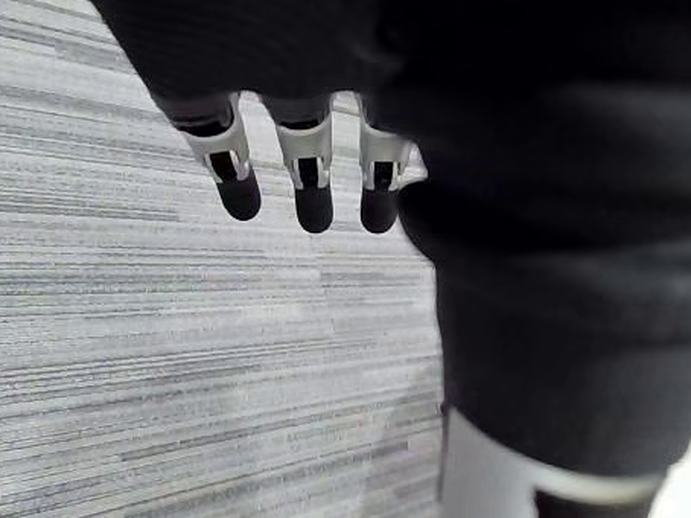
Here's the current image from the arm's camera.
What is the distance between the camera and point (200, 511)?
18.1 inches
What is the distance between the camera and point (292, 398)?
22.3 inches
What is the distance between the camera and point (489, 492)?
3.0 inches
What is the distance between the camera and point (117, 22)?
3.0 inches
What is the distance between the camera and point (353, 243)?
28.6 inches
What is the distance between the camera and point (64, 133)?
21.3 inches
